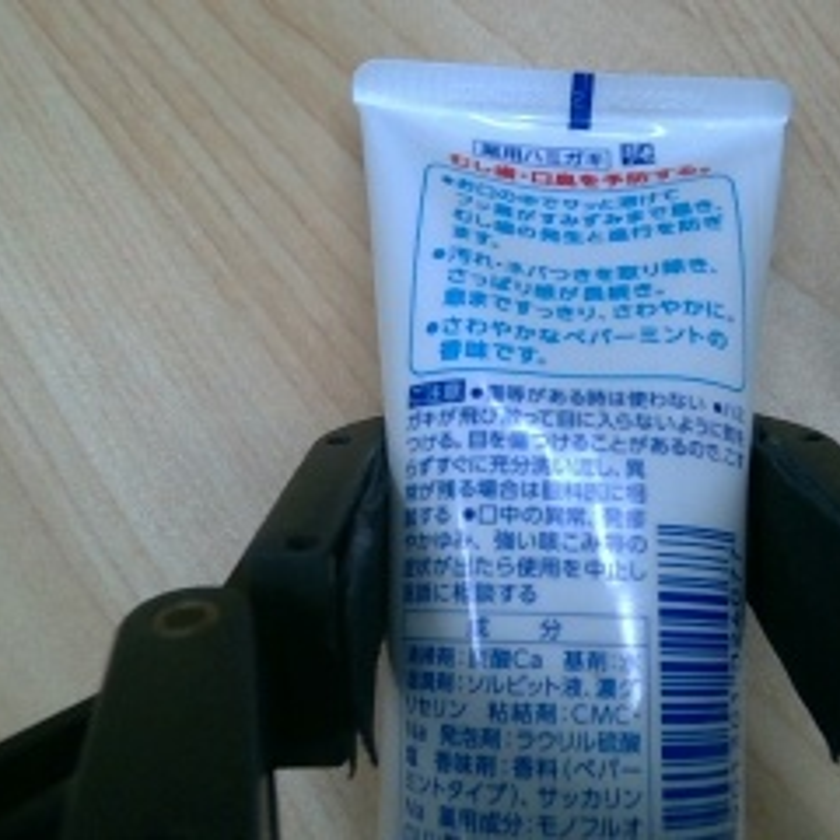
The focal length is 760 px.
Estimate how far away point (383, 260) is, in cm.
8.7
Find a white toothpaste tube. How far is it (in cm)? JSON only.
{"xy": [572, 299], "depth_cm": 8.2}
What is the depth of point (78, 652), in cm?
10.7
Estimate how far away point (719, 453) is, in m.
0.08
